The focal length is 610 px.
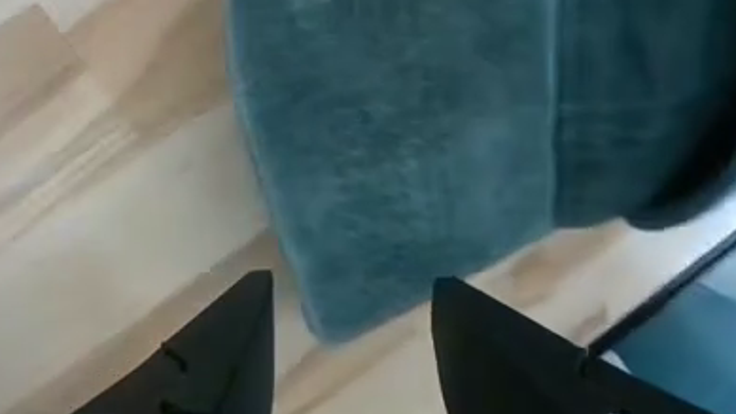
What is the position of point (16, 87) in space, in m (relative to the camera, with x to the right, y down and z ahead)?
(-0.077, -0.026, 0.125)

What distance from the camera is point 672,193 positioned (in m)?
0.158

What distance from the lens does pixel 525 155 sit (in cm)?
14.7

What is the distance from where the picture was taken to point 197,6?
5.37 inches

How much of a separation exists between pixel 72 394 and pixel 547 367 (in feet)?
0.510

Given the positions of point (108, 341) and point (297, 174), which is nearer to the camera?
point (297, 174)

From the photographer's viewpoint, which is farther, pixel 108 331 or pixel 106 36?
pixel 108 331

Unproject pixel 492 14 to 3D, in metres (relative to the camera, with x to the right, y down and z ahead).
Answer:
(0.026, -0.041, 0.133)

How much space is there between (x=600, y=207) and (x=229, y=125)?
9.6cm

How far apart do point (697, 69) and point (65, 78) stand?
0.461 ft

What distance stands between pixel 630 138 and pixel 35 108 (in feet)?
0.448

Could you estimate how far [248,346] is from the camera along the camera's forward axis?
7.5cm

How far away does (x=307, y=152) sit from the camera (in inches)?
5.00

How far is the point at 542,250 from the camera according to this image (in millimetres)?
257

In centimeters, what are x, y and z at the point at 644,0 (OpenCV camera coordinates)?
(5.9, -4.5, 13.8)

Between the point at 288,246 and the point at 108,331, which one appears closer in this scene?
the point at 288,246

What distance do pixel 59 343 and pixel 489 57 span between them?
0.137m

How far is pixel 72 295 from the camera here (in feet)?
0.523

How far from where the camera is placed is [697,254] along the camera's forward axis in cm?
32.6

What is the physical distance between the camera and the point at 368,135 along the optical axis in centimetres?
13.1

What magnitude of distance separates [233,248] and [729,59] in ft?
0.433
